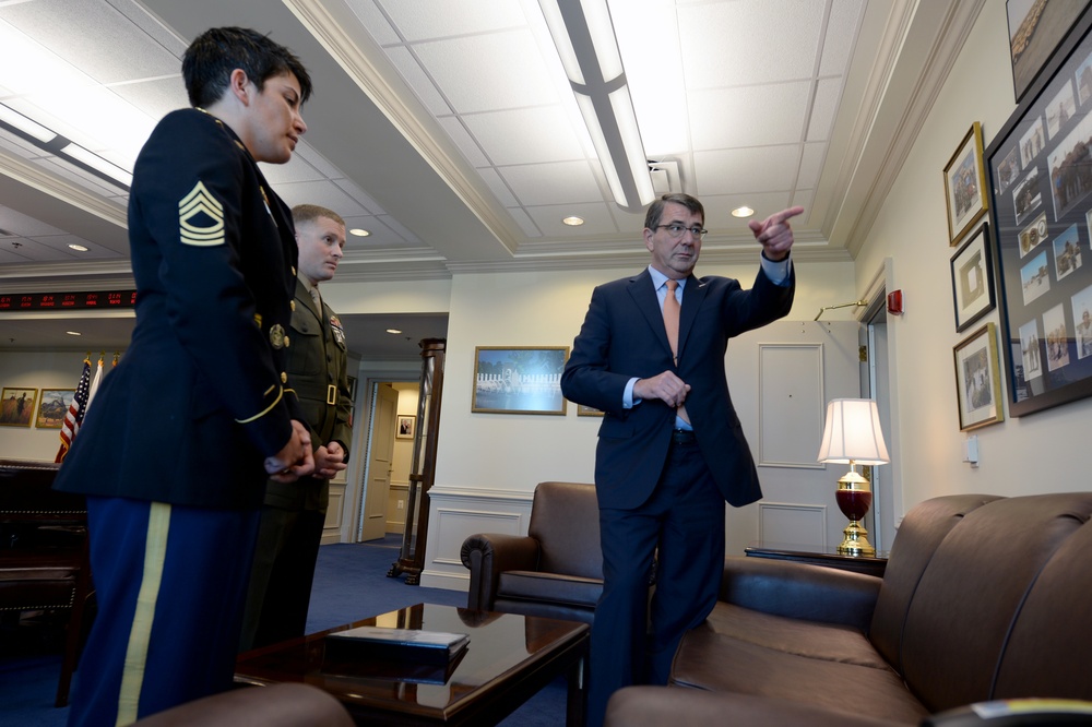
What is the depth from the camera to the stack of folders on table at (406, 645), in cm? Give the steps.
Edge pixels: (325, 640), (463, 649)
True size parallel to the image plane ≈ 30.0 cm
Size in pixels = √((463 - 325)² + (649 - 640)²) = 138 px
Focal length ≈ 670 px
Depth = focal length · true size / size in pixels = 670 · 30.0 / 138 = 145.7 cm
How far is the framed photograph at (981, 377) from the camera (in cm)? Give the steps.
Edge pixels: (973, 332), (981, 427)
True size parallel to the image plane ≈ 35.2 cm
Size in pixels = √((981 - 973)² + (427 - 332)²) = 95 px
Depth = focal length · true size / size in pixels = 670 · 35.2 / 95 = 248.3 cm
